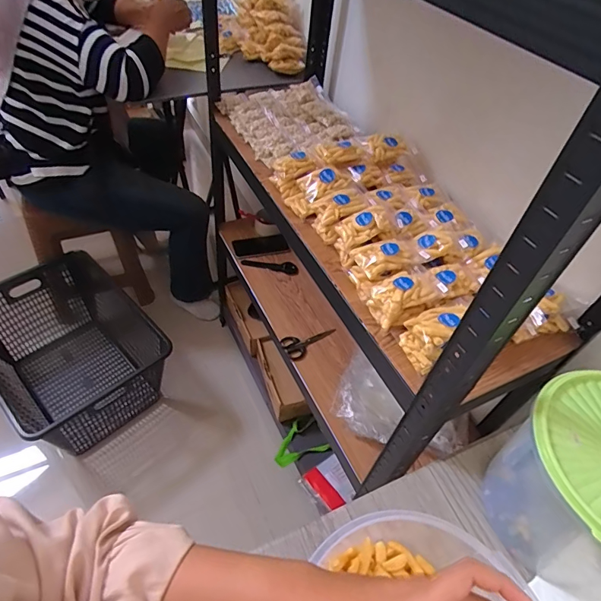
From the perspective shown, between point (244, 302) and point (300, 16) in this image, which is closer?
point (300, 16)

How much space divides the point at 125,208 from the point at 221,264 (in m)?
0.437

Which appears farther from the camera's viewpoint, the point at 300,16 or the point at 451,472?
the point at 300,16

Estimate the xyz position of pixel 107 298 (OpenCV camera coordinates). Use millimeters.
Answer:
(-768, -7, 1663)

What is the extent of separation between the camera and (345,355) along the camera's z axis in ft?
3.513

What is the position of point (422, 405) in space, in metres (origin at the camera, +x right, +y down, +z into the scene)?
(0.160, 0.138, 0.561)

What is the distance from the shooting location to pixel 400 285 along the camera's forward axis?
0.630 m

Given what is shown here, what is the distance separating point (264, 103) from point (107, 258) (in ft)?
4.124

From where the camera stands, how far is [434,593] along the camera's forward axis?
0.255m

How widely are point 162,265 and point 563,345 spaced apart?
1.728 meters

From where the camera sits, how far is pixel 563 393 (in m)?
0.491

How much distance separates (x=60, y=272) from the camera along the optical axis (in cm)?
151.7

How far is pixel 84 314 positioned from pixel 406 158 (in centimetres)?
135.6

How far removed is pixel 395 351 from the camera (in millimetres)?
620

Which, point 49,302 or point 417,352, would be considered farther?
point 49,302

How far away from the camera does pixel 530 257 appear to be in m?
0.355

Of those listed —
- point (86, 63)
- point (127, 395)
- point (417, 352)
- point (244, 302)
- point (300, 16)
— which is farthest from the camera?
point (244, 302)

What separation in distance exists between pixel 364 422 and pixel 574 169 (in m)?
0.705

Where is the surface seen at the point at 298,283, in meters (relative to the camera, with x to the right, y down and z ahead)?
(-0.005, -0.049, 1.233)

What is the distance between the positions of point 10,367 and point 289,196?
1.273 metres

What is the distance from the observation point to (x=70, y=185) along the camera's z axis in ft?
4.172

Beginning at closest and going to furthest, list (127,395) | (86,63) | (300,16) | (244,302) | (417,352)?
(417,352), (86,63), (300,16), (127,395), (244,302)

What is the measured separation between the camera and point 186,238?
154.1cm
